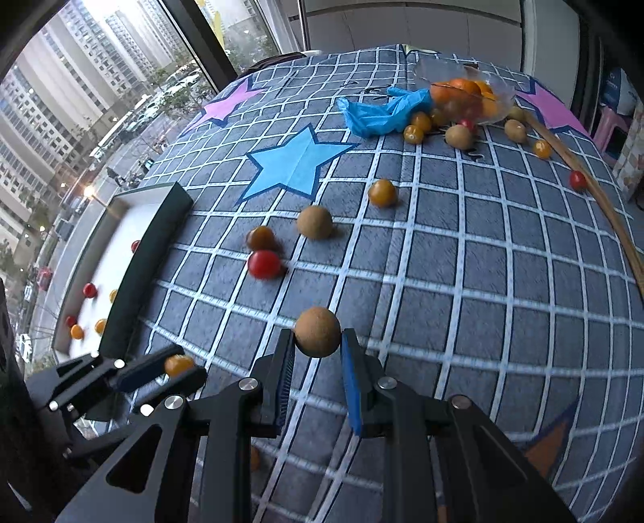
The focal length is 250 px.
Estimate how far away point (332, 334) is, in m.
0.115
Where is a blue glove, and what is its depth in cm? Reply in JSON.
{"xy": [380, 112], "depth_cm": 21.4}
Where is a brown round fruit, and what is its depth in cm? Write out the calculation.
Location: (316, 331)
Endpoints: (317, 306), (317, 357)
Span in pixels = 357 − 306 = 51 px
Actual span ≈ 2.5 cm
Depth = focal length × actual span / span in pixels = 250 × 2.5 / 51 = 12.3 cm
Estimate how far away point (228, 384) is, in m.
0.155
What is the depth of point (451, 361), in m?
0.123
